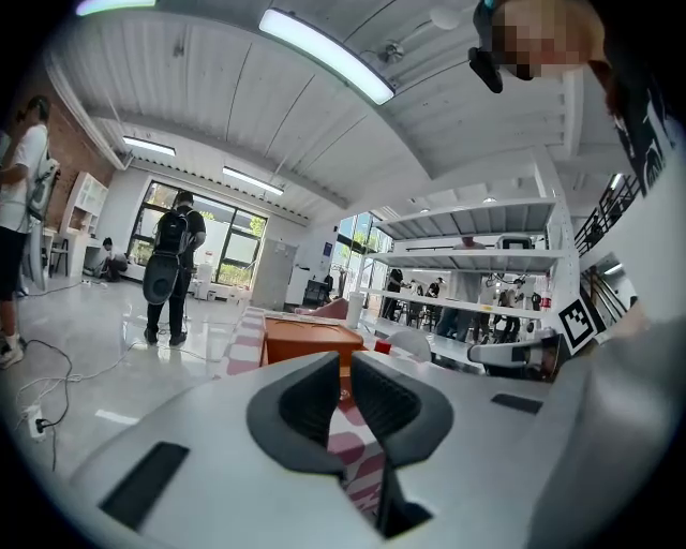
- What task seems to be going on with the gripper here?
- Unclear; the gripper appears empty
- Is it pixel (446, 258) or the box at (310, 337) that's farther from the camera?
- pixel (446, 258)
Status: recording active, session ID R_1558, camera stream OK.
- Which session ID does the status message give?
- The session ID is R_1558.
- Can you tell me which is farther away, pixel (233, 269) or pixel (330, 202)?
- pixel (233, 269)
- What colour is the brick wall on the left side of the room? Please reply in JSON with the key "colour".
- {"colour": "brown"}
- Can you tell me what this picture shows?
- A fisheye view from a gripper with black fingers shows a bright, white indoor workspace with several people, shelving, large windows and an orange box-like object on a checked surface.
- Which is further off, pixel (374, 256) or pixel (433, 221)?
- pixel (374, 256)
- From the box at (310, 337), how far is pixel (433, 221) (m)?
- 1.77 m
